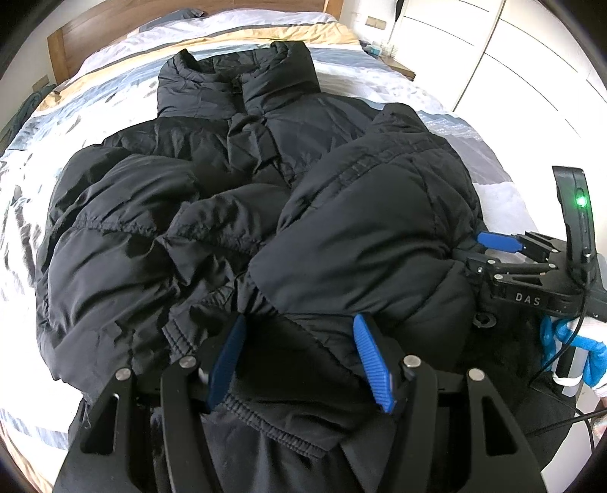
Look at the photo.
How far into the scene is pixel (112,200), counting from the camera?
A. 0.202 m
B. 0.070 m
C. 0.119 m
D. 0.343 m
C. 0.119 m
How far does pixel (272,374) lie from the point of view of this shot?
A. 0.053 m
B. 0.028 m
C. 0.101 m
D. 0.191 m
C. 0.101 m
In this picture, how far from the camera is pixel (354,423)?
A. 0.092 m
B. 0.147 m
A. 0.092 m
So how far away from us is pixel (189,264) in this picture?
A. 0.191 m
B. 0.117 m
B. 0.117 m
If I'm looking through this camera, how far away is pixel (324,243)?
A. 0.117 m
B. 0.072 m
A. 0.117 m
